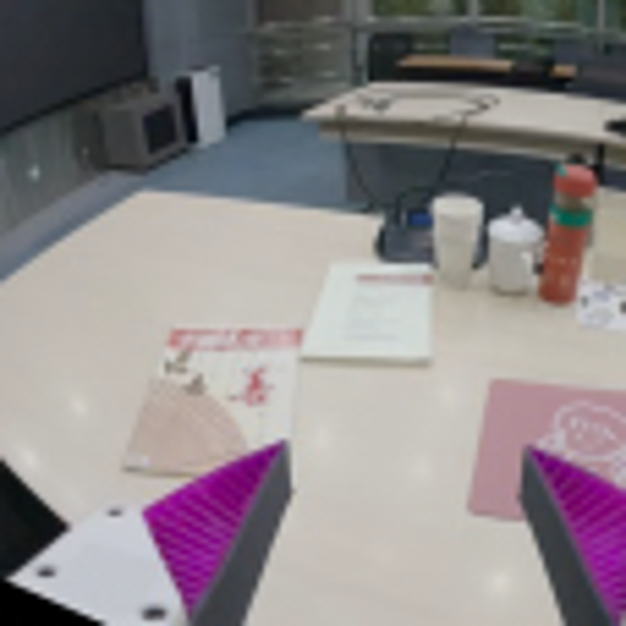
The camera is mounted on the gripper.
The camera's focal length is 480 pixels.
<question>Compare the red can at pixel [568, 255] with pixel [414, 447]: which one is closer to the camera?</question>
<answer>pixel [414, 447]</answer>
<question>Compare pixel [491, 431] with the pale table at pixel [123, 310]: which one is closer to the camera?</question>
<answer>pixel [491, 431]</answer>
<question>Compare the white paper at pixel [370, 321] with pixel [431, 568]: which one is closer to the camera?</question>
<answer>pixel [431, 568]</answer>
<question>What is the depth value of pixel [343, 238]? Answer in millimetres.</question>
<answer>approximately 976 millimetres</answer>
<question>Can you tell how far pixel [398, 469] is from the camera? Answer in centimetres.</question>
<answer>approximately 51.3 centimetres</answer>
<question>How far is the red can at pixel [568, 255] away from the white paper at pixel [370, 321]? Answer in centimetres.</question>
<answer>approximately 32.3 centimetres</answer>
